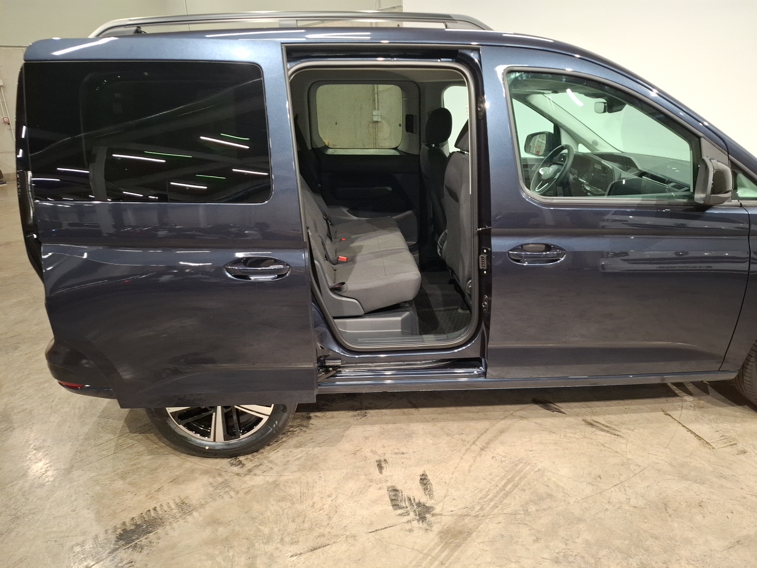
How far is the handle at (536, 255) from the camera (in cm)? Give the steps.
Endpoints: (507, 253), (565, 253)
Real size: about 23.6 cm
Apparent size = 565 - 507 = 58 px
Focal length: about 500 px
Distance from the camera = focal length * real size / apparent size = 500 * 23.6 / 58 = 203.4 cm
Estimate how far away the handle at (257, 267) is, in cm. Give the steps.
Endpoints: (224, 268), (289, 268)
Real size: about 24.5 cm
Apparent size = 289 - 224 = 65 px
Distance from the camera = focal length * real size / apparent size = 500 * 24.5 / 65 = 188.5 cm
